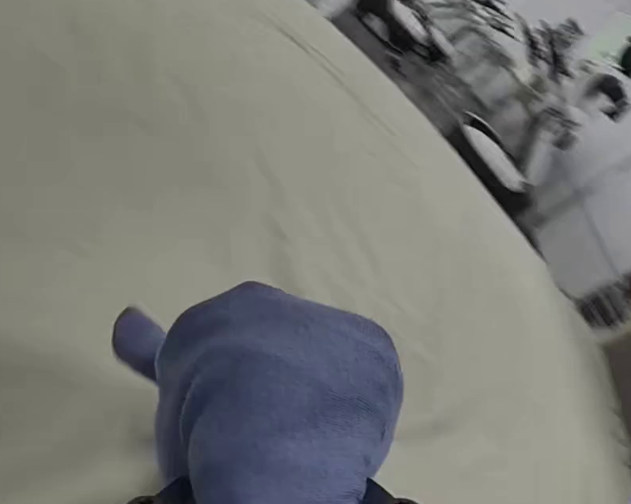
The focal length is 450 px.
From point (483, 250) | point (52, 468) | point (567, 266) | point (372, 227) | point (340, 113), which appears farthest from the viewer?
point (567, 266)

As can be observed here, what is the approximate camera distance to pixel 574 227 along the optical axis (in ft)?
10.838

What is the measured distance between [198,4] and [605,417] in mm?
1291

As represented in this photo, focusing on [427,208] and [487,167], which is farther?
[487,167]

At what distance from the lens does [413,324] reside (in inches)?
18.52

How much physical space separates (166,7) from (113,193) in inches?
13.03

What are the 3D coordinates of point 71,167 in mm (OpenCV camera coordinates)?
(-162, -60, 270)

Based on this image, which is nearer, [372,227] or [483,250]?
[372,227]

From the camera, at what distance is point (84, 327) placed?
0.221m

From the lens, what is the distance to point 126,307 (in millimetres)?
247

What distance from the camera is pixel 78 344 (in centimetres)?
21.4

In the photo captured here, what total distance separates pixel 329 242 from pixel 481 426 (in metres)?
0.276

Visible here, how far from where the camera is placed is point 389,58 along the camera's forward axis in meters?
3.489

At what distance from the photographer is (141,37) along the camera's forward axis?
0.409m

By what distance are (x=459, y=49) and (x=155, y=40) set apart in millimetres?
5265

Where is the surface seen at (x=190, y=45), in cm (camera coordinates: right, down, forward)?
(-13.8, -23.8, 46.7)

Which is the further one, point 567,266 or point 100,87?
point 567,266

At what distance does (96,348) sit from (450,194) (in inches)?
29.31

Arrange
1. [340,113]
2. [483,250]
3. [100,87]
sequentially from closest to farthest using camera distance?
[100,87] < [340,113] < [483,250]

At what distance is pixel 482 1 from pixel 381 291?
12.744 feet

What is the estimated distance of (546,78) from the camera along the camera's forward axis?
94.38 inches

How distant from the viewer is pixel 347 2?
391.8 centimetres

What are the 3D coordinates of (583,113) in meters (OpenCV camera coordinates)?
(1.582, -0.839, 2.300)
